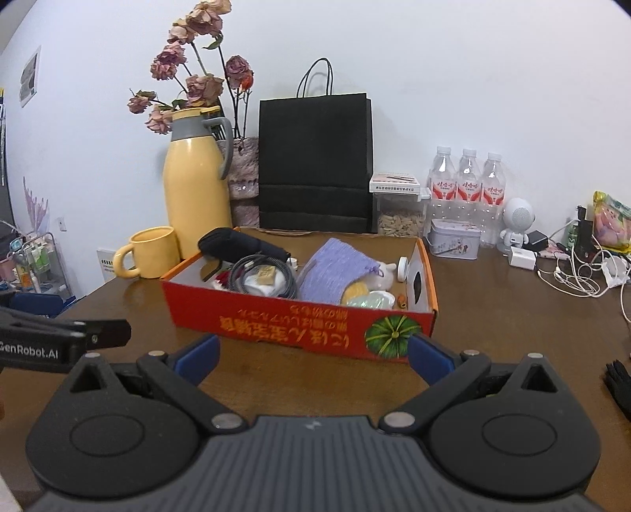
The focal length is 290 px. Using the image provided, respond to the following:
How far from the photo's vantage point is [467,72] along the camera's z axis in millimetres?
512

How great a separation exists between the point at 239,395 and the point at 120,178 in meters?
1.012

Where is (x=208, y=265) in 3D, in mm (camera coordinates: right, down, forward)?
(-167, 3, 441)

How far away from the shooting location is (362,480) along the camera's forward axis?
0.129ft

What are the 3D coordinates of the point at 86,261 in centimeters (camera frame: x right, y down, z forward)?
(-113.0, -1.0, 113.3)

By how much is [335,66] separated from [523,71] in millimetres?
474

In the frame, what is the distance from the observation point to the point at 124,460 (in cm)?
3.6

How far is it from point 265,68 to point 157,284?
580mm

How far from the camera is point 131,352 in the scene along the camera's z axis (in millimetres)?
310

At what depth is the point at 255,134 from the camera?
2.312 ft

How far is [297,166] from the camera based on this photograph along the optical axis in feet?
1.997

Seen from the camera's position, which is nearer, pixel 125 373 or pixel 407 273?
pixel 125 373

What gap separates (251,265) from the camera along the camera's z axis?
391mm

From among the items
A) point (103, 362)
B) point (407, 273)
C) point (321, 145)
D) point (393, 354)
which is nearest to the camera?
point (103, 362)

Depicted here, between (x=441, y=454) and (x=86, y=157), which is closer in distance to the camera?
(x=441, y=454)

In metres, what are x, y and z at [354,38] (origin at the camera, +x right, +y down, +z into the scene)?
(0.094, -0.539, 0.547)

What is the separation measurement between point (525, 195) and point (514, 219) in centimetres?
9.4

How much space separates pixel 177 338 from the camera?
343mm

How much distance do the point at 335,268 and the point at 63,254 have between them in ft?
5.452

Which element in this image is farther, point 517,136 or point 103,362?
point 517,136

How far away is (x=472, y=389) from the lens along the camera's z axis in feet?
0.227

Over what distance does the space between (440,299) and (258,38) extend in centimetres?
74.9

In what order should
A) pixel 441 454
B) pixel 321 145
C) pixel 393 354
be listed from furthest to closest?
1. pixel 321 145
2. pixel 393 354
3. pixel 441 454
